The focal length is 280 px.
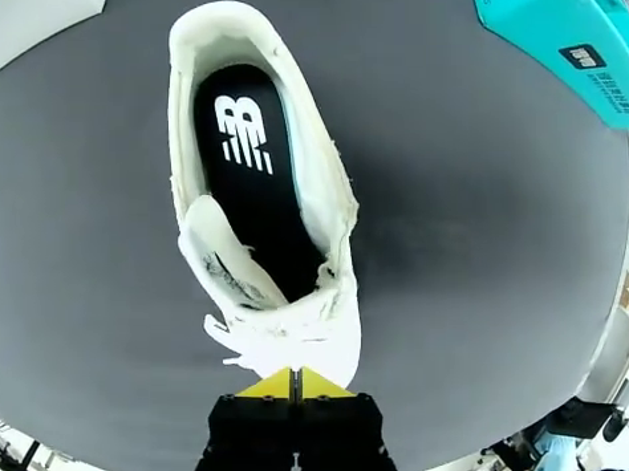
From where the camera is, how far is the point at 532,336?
31.0cm

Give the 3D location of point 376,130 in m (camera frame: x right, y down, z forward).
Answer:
(0.052, -0.088, 0.219)

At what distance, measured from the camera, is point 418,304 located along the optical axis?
0.258 m

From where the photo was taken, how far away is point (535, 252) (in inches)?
10.86

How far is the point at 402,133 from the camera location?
8.76 inches

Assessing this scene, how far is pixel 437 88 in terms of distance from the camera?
0.218 m

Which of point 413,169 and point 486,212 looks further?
point 486,212

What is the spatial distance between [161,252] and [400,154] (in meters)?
0.220

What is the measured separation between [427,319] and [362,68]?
24.8 centimetres

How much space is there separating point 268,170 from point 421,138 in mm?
141

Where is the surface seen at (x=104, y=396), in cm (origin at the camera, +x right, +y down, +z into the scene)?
(-26.1, 19.2, 22.8)

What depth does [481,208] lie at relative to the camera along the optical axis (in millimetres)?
249

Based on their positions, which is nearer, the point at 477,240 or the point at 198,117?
the point at 198,117

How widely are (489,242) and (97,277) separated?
0.399 m

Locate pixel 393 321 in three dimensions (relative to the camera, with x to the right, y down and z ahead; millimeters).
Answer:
(79, 83, 258)

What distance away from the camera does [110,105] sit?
0.581 feet

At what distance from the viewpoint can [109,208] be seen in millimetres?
196

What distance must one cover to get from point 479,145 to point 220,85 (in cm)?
23.8

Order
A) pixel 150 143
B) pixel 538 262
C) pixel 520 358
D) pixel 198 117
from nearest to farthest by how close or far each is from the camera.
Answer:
pixel 198 117
pixel 150 143
pixel 538 262
pixel 520 358

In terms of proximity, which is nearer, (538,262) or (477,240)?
(477,240)

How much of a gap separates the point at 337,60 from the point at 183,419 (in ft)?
1.329

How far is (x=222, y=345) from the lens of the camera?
23.5 centimetres

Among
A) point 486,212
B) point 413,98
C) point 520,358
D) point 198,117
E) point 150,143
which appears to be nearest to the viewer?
point 198,117
